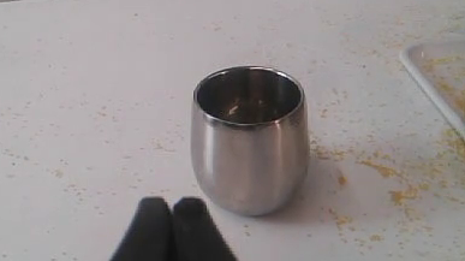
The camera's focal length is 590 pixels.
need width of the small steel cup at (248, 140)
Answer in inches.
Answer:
Around 2.8 inches, I'd say.
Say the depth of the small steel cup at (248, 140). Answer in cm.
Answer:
Its depth is about 33.4 centimetres.
